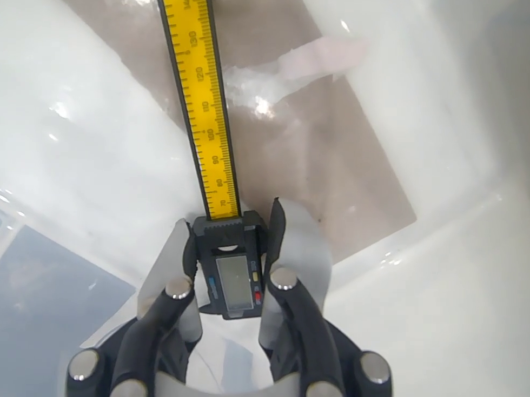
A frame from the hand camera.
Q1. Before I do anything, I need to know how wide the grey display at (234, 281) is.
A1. I'd say 1.4 centimetres.

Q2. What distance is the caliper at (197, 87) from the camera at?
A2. Estimated at 8.5 centimetres.

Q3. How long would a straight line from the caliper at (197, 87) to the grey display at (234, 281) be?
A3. Somewhere around 8.5 centimetres.

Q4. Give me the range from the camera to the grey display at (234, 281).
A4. Roughly 12.7 centimetres.

